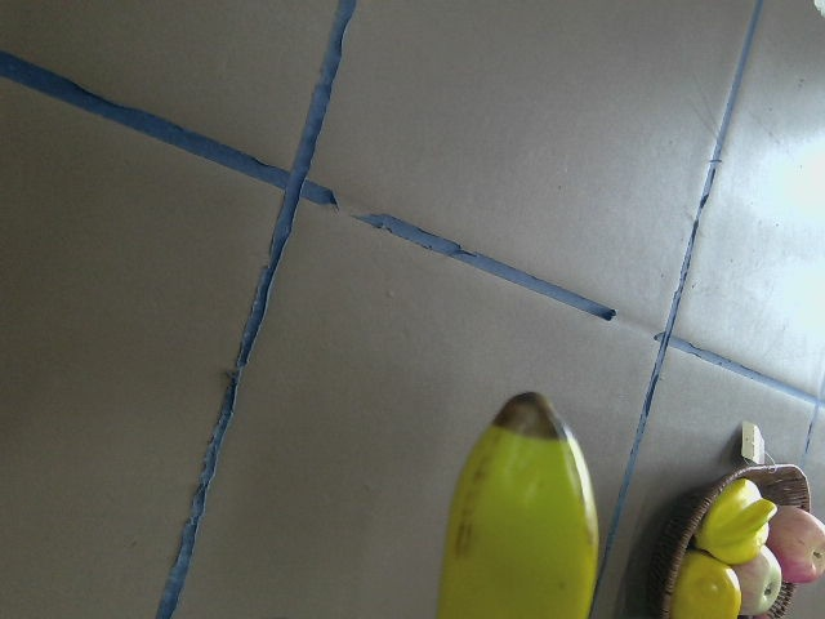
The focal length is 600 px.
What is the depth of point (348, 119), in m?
0.343
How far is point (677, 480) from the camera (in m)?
0.616
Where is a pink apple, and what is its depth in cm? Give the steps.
Pixel: (797, 534)
Endpoints: (795, 507), (795, 582)
Span in the image = 582 − 507 = 75 px
Actual span ≈ 8.1 cm
Distance from the camera = focal length × actual span / span in the image = 600 × 8.1 / 75 = 64.8 cm
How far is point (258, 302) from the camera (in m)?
0.328
